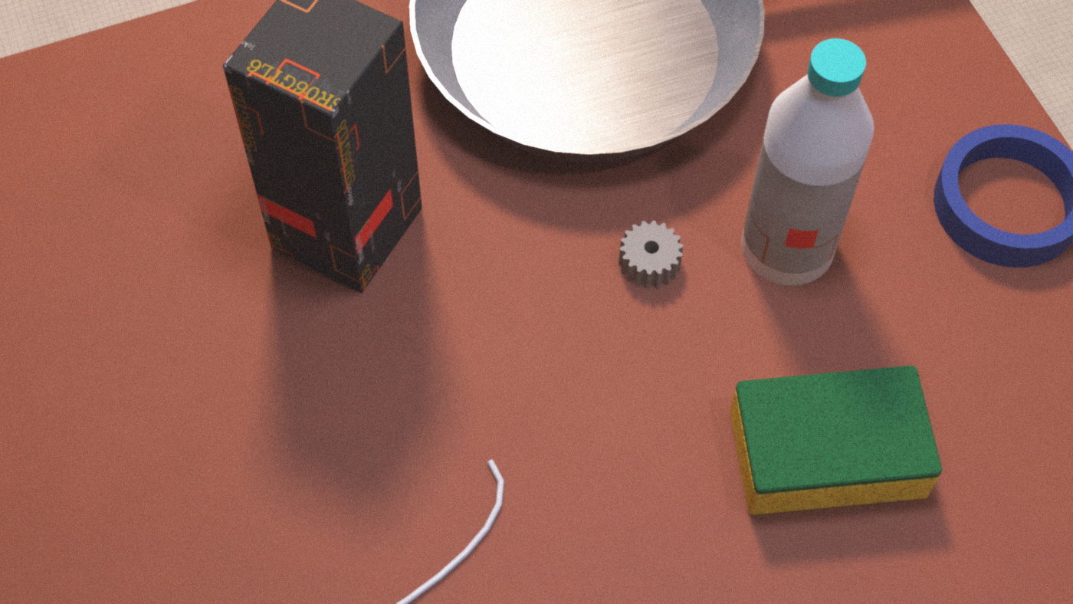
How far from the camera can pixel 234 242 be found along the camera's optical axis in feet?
3.390

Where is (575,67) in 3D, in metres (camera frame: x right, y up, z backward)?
(0.027, 0.162, -1.101)

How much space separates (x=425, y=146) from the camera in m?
1.072

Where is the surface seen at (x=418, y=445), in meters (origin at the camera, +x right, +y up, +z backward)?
(-0.072, -0.087, -0.963)

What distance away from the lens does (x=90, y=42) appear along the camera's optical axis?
111.4 centimetres

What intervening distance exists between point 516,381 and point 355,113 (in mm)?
207

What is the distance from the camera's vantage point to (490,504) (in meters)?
0.944

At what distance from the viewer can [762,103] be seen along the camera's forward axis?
3.580ft

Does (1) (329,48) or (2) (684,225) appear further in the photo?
(2) (684,225)

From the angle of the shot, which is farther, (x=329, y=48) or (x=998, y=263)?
(x=998, y=263)

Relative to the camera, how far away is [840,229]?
3.226 ft

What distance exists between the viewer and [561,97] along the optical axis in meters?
1.088

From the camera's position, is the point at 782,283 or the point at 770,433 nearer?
the point at 770,433

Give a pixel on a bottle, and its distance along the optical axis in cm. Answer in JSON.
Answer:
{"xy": [808, 168], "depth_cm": 90.7}

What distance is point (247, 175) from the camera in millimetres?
1060

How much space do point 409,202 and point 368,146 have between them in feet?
0.355

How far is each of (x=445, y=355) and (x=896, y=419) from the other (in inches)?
10.91

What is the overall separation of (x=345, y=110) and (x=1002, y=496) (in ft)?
1.474
